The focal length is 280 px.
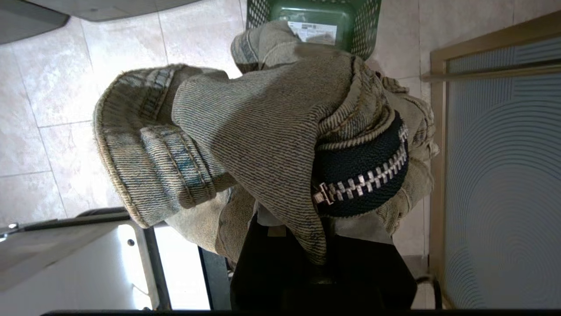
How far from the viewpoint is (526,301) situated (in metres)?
0.690

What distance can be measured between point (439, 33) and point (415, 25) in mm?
92

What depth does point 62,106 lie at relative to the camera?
4.258ft

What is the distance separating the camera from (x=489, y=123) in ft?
2.531

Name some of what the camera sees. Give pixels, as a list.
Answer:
- bundled denim garment (246, 145)
- bulky zipper (363, 179)

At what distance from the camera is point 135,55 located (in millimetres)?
1203

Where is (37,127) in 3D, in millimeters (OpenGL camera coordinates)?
(-1131, 150, -1338)

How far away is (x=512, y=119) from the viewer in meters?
0.684

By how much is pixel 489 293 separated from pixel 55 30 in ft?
6.068

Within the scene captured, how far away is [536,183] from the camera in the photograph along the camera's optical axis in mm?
628

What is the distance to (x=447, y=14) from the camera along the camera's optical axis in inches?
41.00

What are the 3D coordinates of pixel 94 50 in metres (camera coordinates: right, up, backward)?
(-0.779, 0.458, -1.204)

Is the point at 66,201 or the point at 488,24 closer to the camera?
the point at 488,24

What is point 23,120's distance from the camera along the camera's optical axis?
52.61 inches

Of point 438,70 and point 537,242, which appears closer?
point 537,242

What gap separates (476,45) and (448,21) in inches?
12.94

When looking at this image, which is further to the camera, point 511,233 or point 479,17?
point 479,17

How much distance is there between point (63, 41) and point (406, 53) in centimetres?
140.1
